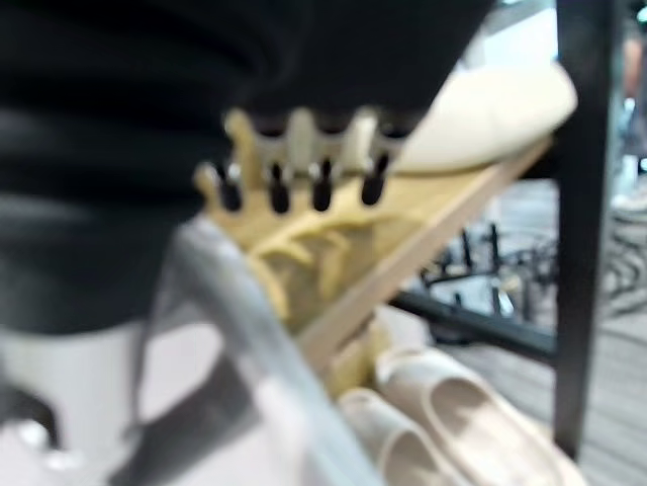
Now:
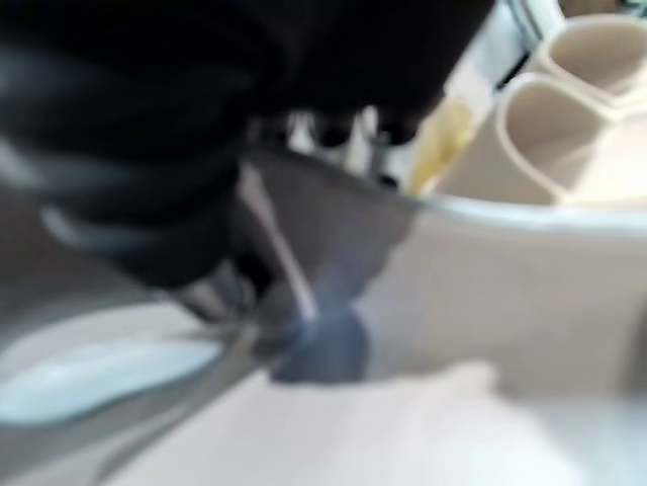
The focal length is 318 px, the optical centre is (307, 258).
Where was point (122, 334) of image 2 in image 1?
out of view
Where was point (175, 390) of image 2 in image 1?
out of view
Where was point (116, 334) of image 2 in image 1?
out of view
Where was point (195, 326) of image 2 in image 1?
out of view
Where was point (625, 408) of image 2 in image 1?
out of view
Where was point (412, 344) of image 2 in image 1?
out of view
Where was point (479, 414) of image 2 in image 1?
out of view
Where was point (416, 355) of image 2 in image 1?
out of view
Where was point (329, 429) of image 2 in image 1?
out of view
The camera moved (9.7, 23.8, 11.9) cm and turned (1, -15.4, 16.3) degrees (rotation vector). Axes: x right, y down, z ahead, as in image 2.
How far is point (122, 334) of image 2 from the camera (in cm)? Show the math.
In image 1: out of view, so can't triangulate
Estimated depth: about 13.9 cm
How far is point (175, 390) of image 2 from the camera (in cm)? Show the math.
In image 1: out of view, so can't triangulate
Estimated depth: about 12.3 cm
